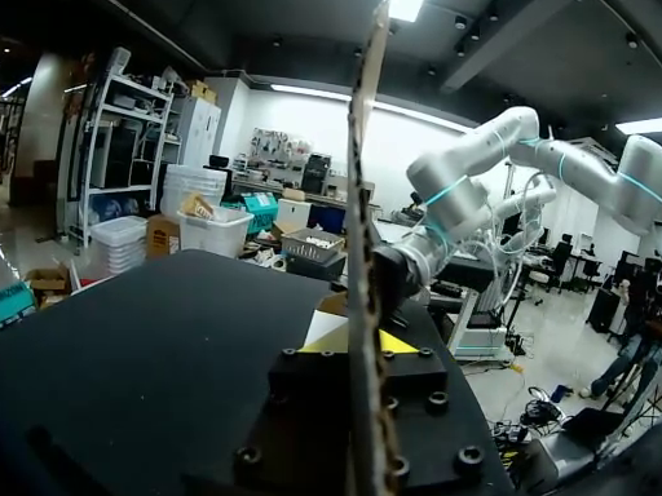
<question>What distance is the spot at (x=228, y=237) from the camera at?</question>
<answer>1242mm</answer>
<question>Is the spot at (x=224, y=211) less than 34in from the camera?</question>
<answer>no</answer>
